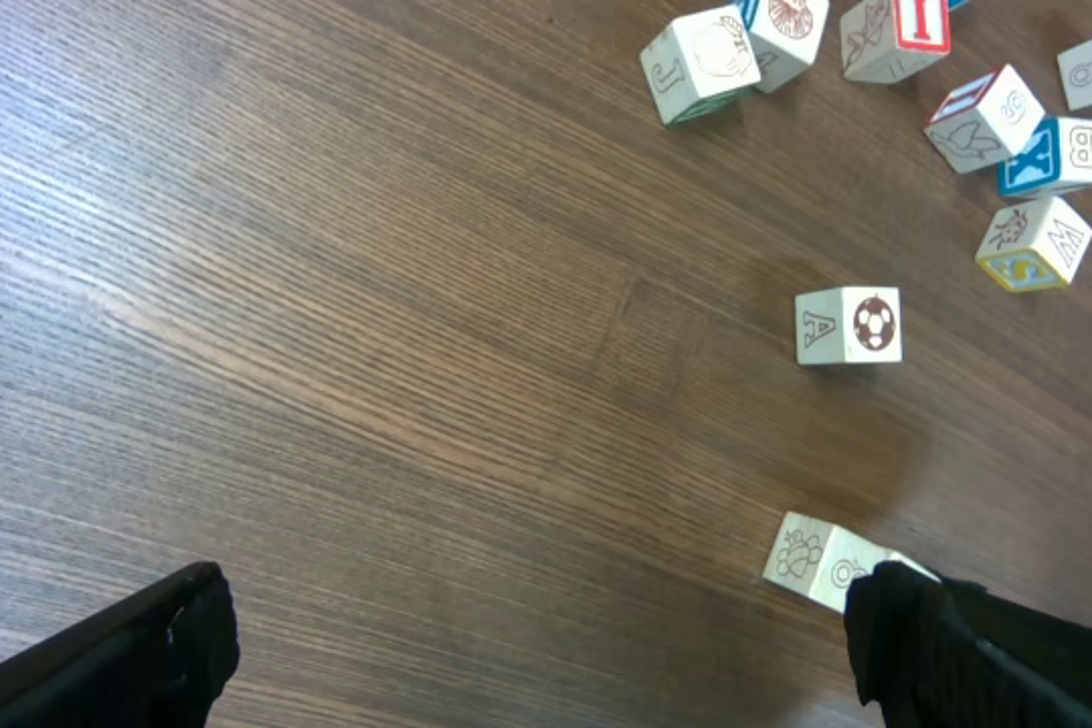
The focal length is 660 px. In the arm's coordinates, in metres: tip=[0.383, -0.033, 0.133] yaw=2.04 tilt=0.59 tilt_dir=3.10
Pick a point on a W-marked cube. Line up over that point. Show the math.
W-marked cube: at (1038, 235)
Where the gripper would land: (420, 480)
Error right in the image ≈ 0.271 m
Error up in the image ≈ 0.105 m
Image right, in the arm's axes = (cos(yaw), sin(yaw)) = (cos(2.04), sin(2.04)) = (-0.452, 0.892)
Image up, in the arm's axes = (-sin(yaw), cos(yaw)) = (-0.892, -0.452)
Move = error right * image right + error up * image up = 0.271 * (-0.452, 0.892) + 0.105 * (-0.892, -0.452) = (-0.216, 0.194) m
Goal = tip + move = (0.383, -0.033) + (-0.216, 0.194) = (0.167, 0.161) m
Distance to move = sqrt((-0.216)^2 + 0.194^2) = 0.290 m
Lined up before moving (within 0.02 m)? 0.290 >= 0.02, so no
